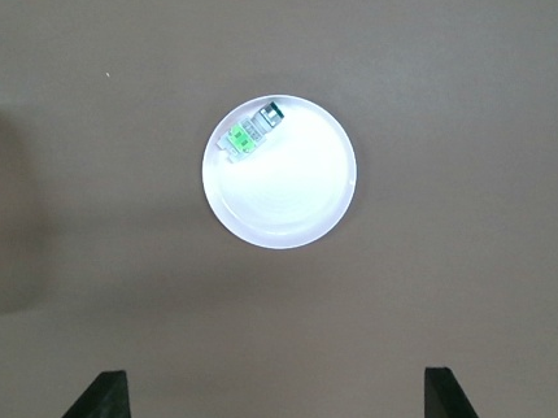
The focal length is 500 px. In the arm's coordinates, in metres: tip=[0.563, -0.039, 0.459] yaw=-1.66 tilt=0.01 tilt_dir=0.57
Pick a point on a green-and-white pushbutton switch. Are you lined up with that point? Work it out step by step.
Green-and-white pushbutton switch: pixel (245, 135)
Going straight down, the gripper lands at: (300, 203)
Offset right in the image ≈ -0.063 m
Offset up in the image ≈ 0.083 m
Image right, in the arm's axes = (cos(yaw), sin(yaw)) = (cos(-1.66), sin(-1.66)) = (-0.089, -0.996)
Image up, in the arm's axes = (-sin(yaw), cos(yaw)) = (0.996, -0.089)
Move = offset right × image right + offset up × image up = -0.063 × (-0.089, -0.996) + 0.083 × (0.996, -0.089) = (0.088, 0.055) m
Target = tip + move = (0.563, -0.039) + (0.088, 0.055) = (0.651, 0.016) m
Length of the move = √(0.088² + 0.055²) = 0.104 m
Lined up (within 0.02 m)? 0.104 ≥ 0.02, so no
